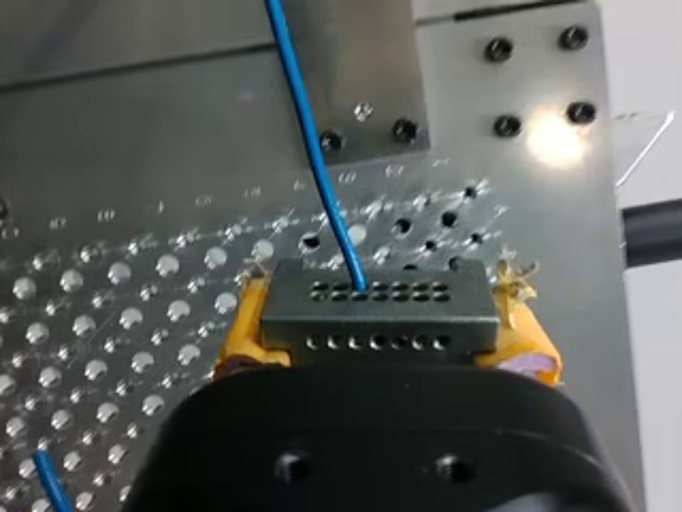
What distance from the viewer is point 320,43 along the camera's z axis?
0.275m

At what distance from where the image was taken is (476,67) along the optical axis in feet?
0.915

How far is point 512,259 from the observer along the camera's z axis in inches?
11.51

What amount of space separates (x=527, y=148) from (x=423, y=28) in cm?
6.9

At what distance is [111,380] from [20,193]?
0.303 feet

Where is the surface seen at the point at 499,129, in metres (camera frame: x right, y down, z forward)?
(0.070, -0.056, 0.281)

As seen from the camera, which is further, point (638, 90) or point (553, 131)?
point (638, 90)

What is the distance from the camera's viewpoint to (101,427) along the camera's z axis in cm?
30.9

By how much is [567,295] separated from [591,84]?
0.095 meters

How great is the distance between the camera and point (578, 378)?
0.988 ft

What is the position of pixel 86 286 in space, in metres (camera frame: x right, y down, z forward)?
(-0.114, 0.014, 0.298)

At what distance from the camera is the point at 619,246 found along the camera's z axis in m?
0.291

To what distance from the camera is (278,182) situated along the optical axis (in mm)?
288

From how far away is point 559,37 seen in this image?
27.6 cm

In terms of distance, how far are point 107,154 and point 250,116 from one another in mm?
64

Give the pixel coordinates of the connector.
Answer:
(376, 314)
